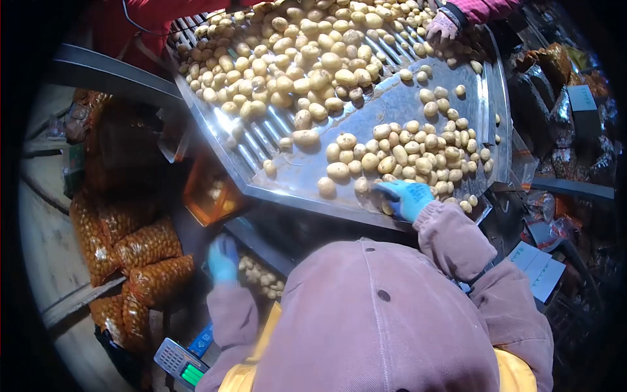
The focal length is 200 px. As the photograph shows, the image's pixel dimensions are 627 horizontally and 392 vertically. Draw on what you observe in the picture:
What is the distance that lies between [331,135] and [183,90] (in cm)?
45.8

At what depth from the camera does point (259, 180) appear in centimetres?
50.0

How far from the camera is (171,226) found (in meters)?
1.280

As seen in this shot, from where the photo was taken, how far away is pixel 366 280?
0.228 metres

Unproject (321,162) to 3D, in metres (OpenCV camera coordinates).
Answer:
(-0.008, -0.093, 0.487)

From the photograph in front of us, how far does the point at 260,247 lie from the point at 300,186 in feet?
0.961

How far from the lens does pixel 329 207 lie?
0.467 metres

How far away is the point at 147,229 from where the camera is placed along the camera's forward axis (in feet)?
3.338

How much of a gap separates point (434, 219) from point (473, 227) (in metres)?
0.084

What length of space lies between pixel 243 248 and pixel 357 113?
25.94 inches

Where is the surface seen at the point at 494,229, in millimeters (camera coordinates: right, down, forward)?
(1233, 207, 1053)

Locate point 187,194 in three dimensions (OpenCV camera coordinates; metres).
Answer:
(-0.568, -0.026, 0.693)

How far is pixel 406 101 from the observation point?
0.445m

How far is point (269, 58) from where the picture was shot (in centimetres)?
42.5

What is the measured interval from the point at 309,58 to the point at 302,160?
26.7 cm

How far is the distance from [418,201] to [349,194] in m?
0.183

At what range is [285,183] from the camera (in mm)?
497

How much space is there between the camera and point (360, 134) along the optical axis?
47.2 centimetres
